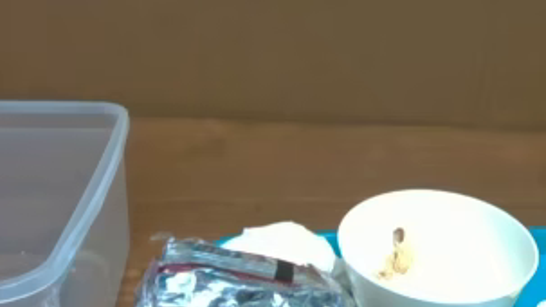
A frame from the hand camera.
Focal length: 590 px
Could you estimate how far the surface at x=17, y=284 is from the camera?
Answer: roughly 23.7 cm
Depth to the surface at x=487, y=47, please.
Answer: roughly 57.7 cm
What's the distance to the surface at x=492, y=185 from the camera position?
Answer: roughly 50.3 cm
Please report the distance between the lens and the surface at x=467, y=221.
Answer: roughly 37.4 cm
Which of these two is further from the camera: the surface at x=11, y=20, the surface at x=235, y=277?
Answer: the surface at x=11, y=20
